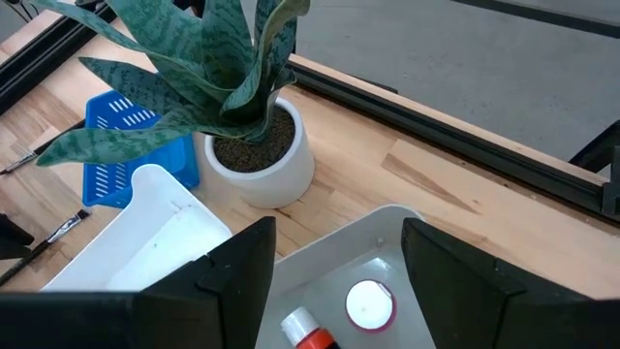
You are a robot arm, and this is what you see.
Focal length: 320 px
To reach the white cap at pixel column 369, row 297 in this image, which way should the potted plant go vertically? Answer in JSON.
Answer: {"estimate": "down"}
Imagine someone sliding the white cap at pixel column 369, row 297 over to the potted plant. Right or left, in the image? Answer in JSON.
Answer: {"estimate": "left"}
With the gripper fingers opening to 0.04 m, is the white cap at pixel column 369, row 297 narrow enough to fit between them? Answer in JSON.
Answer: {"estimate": true}
